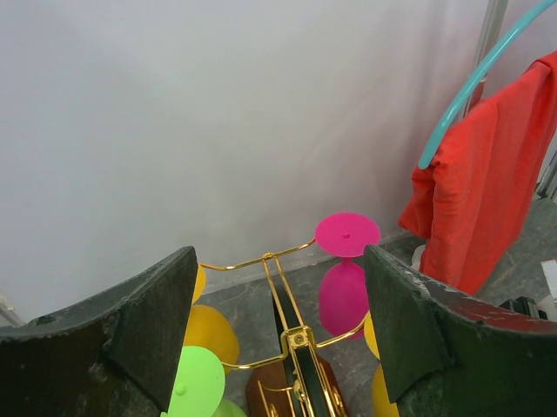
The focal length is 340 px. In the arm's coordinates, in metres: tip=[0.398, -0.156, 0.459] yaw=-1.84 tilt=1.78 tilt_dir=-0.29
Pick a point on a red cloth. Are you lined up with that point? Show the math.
Red cloth: at (468, 206)
Going straight down, the gripper lands at: (300, 405)
Gap right in the image ~ 0.209 m
Gap up in the image ~ 0.207 m
Image right, in the arm's axes = (cos(yaw), sin(yaw)) = (cos(-1.84), sin(-1.84)) = (-0.266, -0.964)
Image up, in the arm's axes = (-sin(yaw), cos(yaw)) = (0.964, -0.266)
Move = gap right * image right + gap up * image up = 0.209 * (-0.266, -0.964) + 0.207 * (0.964, -0.266) = (0.144, -0.257) m
Target = tip + move = (0.398, -0.156) + (0.144, -0.257) = (0.542, -0.413) m
Distance to move = sqrt(0.144**2 + (-0.257)**2) = 0.295 m
Lined up (within 0.02 m)? 0.295 >= 0.02, so no
